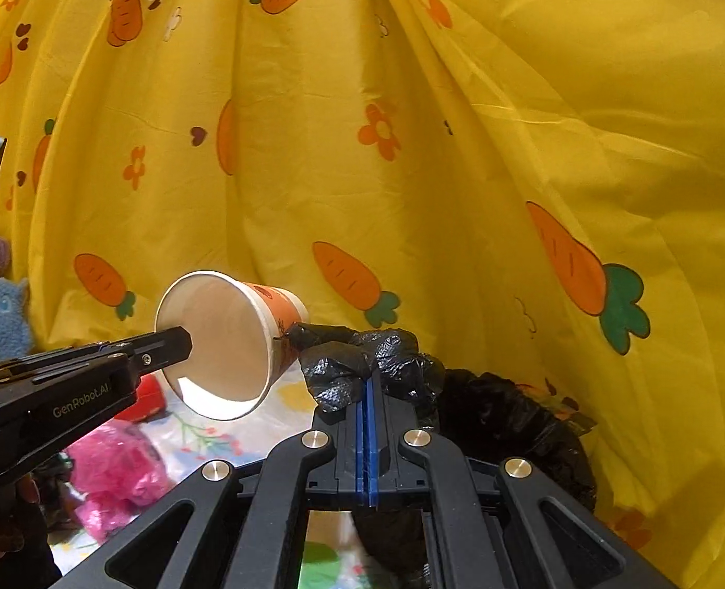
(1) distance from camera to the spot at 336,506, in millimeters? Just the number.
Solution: 67
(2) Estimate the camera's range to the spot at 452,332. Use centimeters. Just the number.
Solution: 49.0
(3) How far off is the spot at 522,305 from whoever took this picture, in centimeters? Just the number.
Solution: 39.8
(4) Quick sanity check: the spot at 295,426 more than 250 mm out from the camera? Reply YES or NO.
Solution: YES
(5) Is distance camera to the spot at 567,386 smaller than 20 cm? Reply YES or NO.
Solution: NO
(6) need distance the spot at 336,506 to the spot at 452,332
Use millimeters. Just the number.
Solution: 447
